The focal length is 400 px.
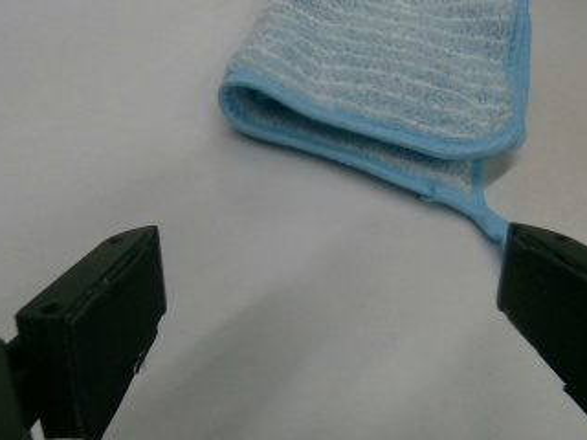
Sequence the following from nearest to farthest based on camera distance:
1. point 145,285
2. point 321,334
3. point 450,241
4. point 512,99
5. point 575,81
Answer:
1. point 145,285
2. point 321,334
3. point 450,241
4. point 512,99
5. point 575,81

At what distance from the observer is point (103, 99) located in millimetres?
198

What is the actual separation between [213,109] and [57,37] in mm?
105

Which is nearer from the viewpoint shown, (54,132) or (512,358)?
(512,358)

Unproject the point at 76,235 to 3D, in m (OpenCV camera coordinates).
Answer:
(-0.086, 0.006, 0.156)

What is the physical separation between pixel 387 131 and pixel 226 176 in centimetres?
7.5

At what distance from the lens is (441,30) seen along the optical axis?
0.729 ft

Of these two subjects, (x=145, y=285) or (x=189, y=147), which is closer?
(x=145, y=285)

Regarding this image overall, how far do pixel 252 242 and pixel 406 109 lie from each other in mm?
94

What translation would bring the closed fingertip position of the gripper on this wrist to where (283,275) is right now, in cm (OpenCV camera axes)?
(-1.3, 1.4, 4.2)

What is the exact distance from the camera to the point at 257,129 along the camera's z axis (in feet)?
0.609

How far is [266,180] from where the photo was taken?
0.593 ft

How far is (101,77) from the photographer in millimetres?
207

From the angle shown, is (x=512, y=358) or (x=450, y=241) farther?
(x=450, y=241)

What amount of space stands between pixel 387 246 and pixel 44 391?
0.133m

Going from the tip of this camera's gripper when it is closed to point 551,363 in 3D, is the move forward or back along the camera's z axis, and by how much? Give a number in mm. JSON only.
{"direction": "back", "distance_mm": 34}

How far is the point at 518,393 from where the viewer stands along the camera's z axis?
5.48 inches

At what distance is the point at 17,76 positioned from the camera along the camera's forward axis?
0.202m

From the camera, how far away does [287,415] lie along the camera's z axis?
12.8cm

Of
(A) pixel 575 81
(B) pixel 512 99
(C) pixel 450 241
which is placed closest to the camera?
(C) pixel 450 241

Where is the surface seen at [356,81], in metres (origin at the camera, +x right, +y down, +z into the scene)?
(0.030, -0.066, 0.191)

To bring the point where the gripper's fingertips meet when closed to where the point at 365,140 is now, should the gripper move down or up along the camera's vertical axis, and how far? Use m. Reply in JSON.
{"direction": "up", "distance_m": 0.045}

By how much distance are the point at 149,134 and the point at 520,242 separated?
163 mm

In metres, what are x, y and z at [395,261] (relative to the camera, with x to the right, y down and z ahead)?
(0.042, 0.017, 0.164)

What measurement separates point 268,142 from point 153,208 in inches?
2.50

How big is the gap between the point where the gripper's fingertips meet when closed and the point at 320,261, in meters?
0.048

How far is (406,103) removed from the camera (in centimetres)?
18.6
